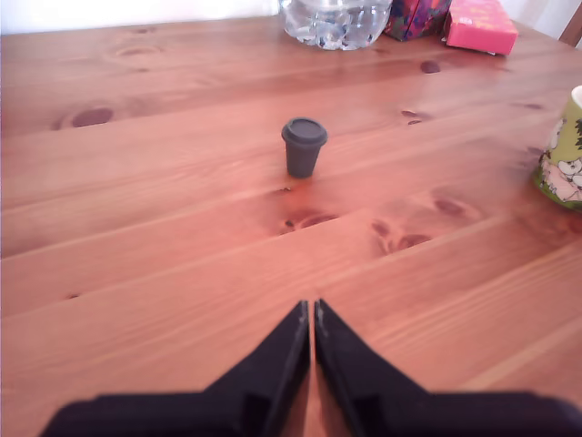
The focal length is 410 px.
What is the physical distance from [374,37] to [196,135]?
31.6 cm

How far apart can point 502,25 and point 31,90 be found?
600 mm

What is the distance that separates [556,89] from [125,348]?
0.57m

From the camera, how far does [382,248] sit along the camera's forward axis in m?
0.29

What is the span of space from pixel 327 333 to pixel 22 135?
1.171 ft

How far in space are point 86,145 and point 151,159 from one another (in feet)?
0.19

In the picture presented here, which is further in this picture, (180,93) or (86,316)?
(180,93)

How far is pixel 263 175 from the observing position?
1.120 feet

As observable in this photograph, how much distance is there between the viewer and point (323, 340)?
0.10 metres

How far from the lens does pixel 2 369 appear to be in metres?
0.21

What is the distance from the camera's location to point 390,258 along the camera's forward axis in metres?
0.29

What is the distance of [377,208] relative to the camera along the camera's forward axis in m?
0.33

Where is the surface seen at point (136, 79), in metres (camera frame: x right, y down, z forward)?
(-0.166, -0.151, 0.438)

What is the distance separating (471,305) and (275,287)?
0.414ft

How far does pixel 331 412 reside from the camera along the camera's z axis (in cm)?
9.2

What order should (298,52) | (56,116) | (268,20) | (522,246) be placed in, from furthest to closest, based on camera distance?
(268,20)
(298,52)
(56,116)
(522,246)

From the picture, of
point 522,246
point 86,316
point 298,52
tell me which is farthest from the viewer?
point 298,52

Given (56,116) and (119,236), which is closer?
(119,236)

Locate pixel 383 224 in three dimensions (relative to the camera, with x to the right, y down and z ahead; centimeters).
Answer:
(6.8, 0.2, 31.1)

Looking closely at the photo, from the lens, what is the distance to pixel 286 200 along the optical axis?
1.052 ft

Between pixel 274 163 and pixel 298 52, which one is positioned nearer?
pixel 274 163

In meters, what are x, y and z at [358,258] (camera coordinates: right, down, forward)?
(0.045, 0.025, 0.284)

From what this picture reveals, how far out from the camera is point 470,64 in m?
0.56
